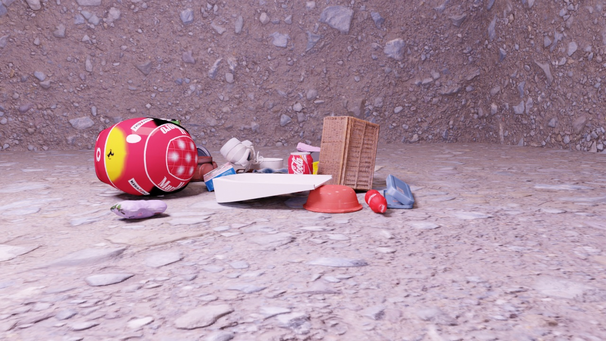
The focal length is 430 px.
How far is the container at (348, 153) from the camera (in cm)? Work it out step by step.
Edge pixels: (353, 116), (344, 185)
True size ≈ 18.4 cm
Apparent size = √((353 - 344)² + (185 - 116)²) = 70 px
Depth = focal length · true size / apparent size = 430 · 18.4 / 70 = 113.0 cm
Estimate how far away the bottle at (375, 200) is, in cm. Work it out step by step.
Edge pixels: (366, 192), (385, 211)
True size ≈ 5.6 cm
Apparent size = √((385 - 366)² + (211 - 192)²) = 27 px
Depth = focal length · true size / apparent size = 430 · 5.6 / 27 = 89.2 cm
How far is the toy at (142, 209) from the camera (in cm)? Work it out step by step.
Edge pixels: (110, 209), (167, 207)
True size ≈ 11.1 cm
Apparent size = √((167 - 110)² + (209 - 207)²) = 57 px
Depth = focal length · true size / apparent size = 430 · 11.1 / 57 = 83.7 cm
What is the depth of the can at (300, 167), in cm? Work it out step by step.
Edge pixels: (300, 151), (300, 195)
True size ≈ 11.2 cm
Apparent size = 195 - 151 = 44 px
Depth = focal length · true size / apparent size = 430 · 11.2 / 44 = 109.5 cm
